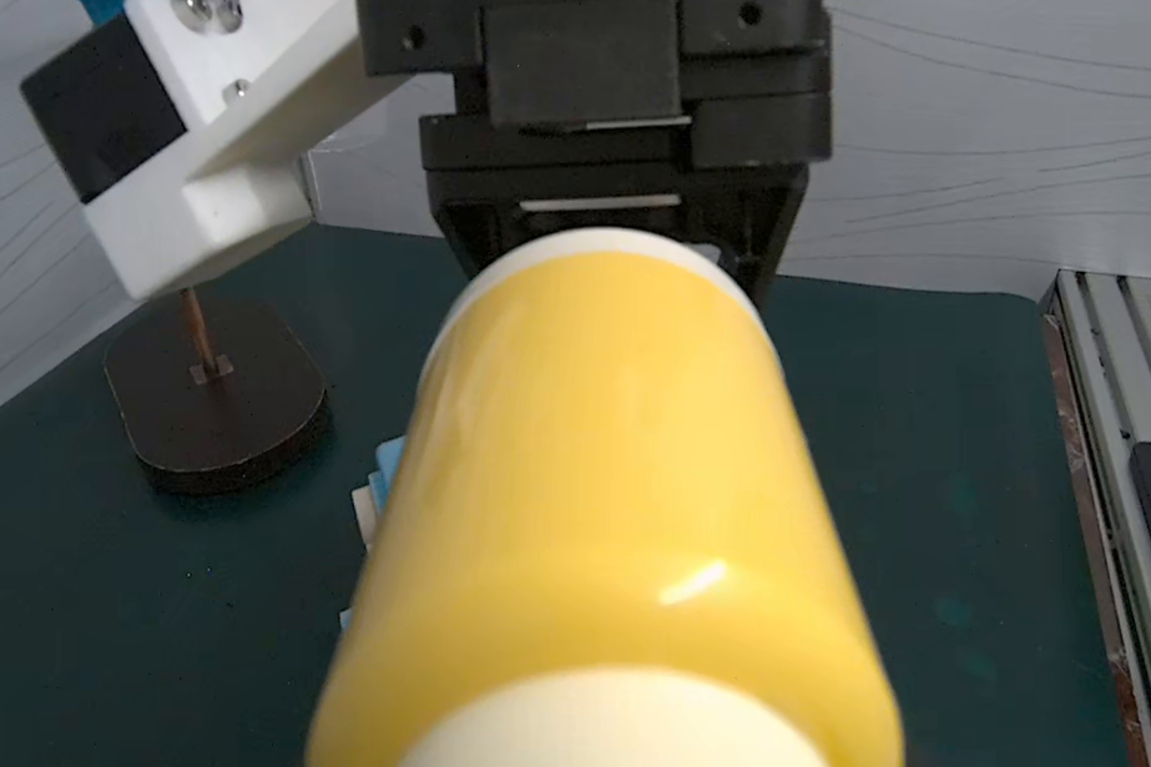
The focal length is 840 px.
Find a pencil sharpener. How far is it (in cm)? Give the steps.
Pixel: (606, 561)
Edges: (343, 639), (872, 639)
Size in the image = 872 - 343 = 529 px
Physical size: about 4.2 cm
Distance = focal length * physical size / size in the image = 840 * 4.2 / 529 = 6.7 cm
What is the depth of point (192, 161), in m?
0.137
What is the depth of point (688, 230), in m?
0.130
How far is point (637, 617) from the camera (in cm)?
6.1
